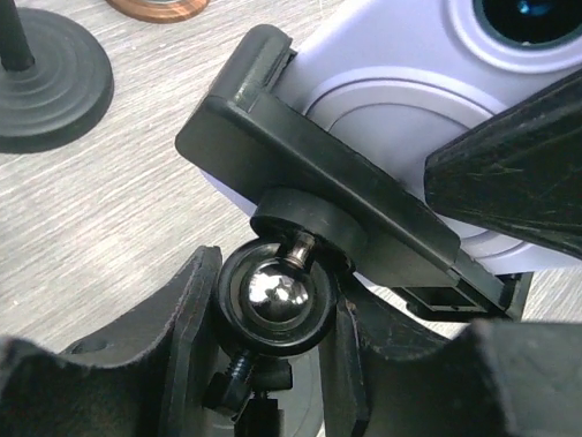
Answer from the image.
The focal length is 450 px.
| closer: point (556, 238) or point (173, 218) | point (556, 238) |
| camera range to point (161, 271) | 10.6 inches |
| depth reading for point (353, 91) | 3.4 inches |
| distance camera to point (278, 95) | 3.8 inches |
| distance from camera to point (327, 269) | 4.2 inches |
| point (358, 77) z-depth | 3.3 inches |
